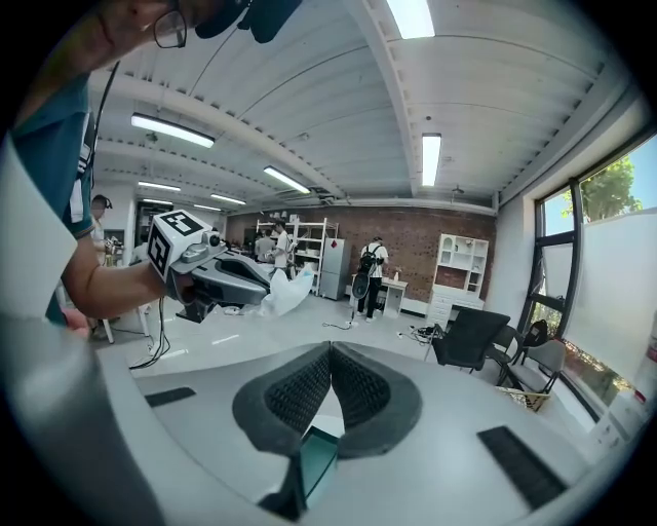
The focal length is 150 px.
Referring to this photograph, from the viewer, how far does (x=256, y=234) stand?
5.019 metres

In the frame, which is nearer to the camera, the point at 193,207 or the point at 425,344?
the point at 425,344

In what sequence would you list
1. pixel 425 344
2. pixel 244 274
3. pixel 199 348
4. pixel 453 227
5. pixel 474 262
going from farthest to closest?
pixel 453 227
pixel 474 262
pixel 425 344
pixel 199 348
pixel 244 274

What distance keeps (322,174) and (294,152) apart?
0.936 metres

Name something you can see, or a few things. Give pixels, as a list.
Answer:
- bag (288, 291)

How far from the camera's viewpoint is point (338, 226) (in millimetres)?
4397

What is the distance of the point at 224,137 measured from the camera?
6.187 feet

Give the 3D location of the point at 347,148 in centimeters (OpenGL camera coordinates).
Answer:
(25.0, 190.1, -223.9)

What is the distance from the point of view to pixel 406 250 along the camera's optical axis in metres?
3.574

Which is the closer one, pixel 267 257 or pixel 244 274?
pixel 244 274

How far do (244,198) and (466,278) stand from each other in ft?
24.243

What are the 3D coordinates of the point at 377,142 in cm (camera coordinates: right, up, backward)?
(68.3, 183.0, -196.5)

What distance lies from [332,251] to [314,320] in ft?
5.877

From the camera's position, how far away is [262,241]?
372.8 cm

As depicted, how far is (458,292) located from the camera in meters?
2.772

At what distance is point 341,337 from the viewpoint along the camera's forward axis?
7.350ft

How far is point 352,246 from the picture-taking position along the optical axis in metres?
4.250

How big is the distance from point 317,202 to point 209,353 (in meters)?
4.358
